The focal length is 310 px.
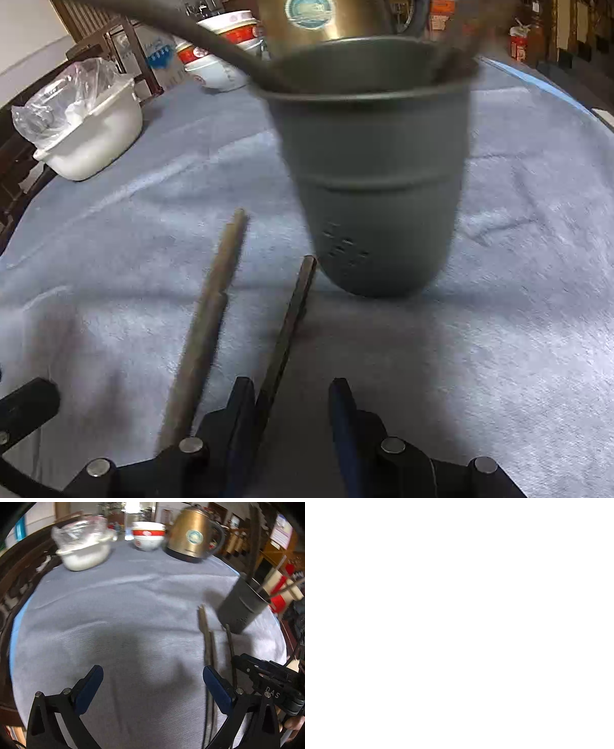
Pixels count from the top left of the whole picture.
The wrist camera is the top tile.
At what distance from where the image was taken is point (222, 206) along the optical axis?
219 mm

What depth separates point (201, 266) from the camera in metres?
0.18

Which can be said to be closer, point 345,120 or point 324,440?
point 345,120

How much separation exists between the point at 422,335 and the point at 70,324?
0.24 meters

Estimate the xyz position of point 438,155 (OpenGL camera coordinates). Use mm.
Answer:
(40, 30, -87)

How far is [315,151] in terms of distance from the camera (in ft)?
0.30

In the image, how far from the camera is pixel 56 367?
16.1 cm

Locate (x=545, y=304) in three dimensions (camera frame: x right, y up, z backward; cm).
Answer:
(12.0, -2.1, -12.2)

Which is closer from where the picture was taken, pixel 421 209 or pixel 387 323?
pixel 421 209

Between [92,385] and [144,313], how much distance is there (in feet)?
0.20

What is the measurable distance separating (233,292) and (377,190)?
102 millimetres

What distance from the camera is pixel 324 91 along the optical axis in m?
0.13

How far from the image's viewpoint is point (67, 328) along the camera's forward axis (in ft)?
0.60

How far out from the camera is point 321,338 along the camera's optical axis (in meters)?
0.14

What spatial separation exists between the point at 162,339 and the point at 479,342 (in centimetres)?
16.3

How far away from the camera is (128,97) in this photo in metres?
0.34

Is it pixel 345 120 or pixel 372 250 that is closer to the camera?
pixel 345 120
